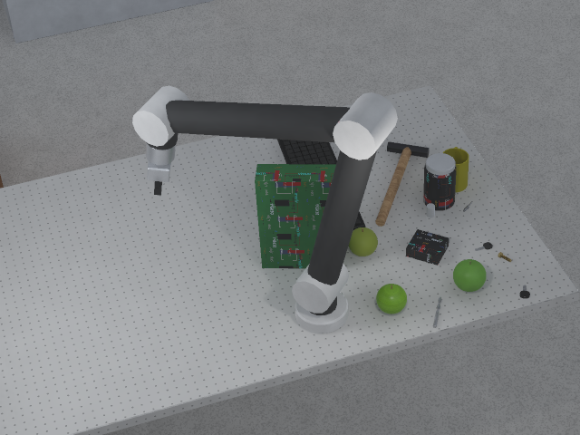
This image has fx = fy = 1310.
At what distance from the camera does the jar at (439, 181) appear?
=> about 326 cm
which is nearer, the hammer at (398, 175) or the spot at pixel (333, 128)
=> the spot at pixel (333, 128)
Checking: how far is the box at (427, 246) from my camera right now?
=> about 319 cm
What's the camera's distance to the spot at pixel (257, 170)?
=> about 305 cm
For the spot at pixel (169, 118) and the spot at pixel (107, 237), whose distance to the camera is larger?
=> the spot at pixel (107, 237)
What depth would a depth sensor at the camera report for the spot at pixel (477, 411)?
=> about 371 cm
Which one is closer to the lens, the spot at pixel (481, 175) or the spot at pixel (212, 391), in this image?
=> the spot at pixel (212, 391)
